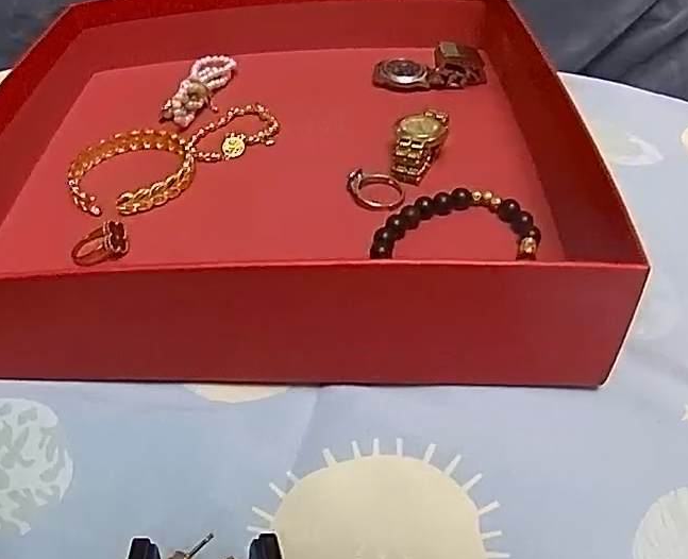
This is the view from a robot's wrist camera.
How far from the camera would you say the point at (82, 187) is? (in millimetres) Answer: The point at (82, 187) sits about 280mm away.
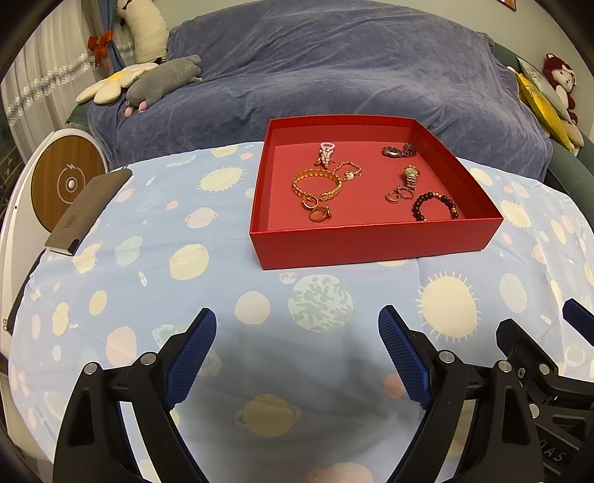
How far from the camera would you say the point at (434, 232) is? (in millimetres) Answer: The point at (434, 232) sits about 171mm away.
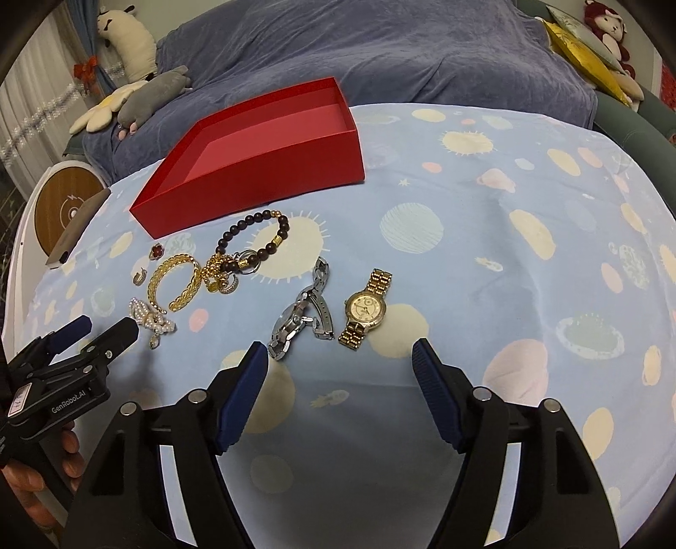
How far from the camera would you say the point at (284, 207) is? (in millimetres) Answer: The point at (284, 207) sits about 219mm away.
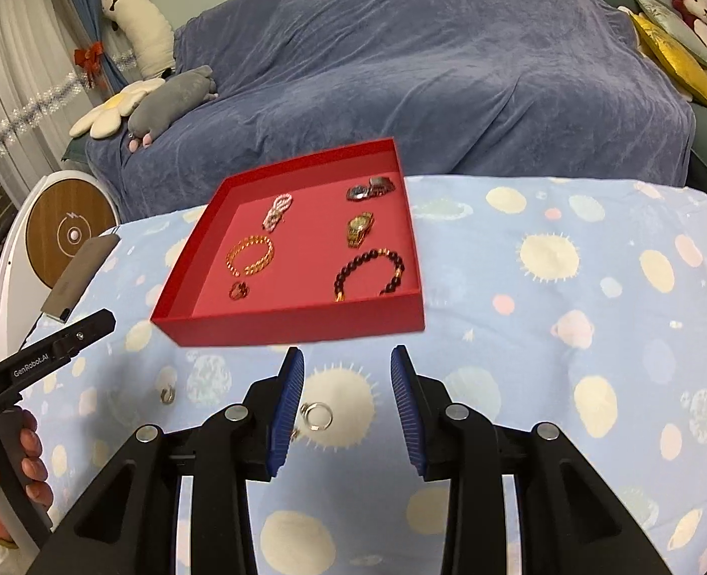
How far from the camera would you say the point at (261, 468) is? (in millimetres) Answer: The point at (261, 468) sits about 64mm away.
